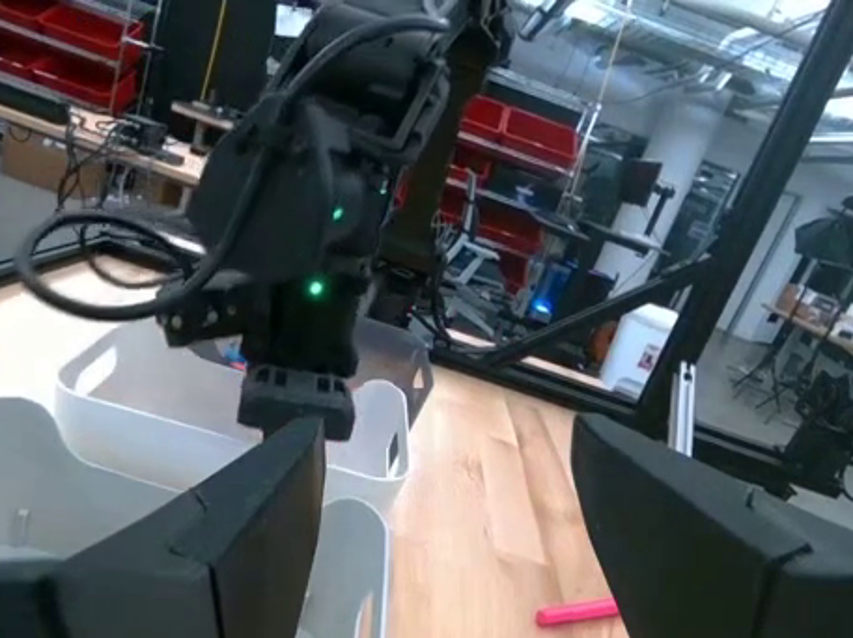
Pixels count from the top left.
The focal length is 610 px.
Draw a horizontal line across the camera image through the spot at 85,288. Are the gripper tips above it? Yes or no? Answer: No.
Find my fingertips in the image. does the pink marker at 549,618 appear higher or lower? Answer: The pink marker at 549,618 is lower in the image.
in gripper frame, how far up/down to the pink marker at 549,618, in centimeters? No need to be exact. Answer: Move 24 centimeters down.
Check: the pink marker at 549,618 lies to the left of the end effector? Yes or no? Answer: no
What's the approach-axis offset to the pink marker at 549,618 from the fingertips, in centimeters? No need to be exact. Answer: About 20 centimeters along the axis.
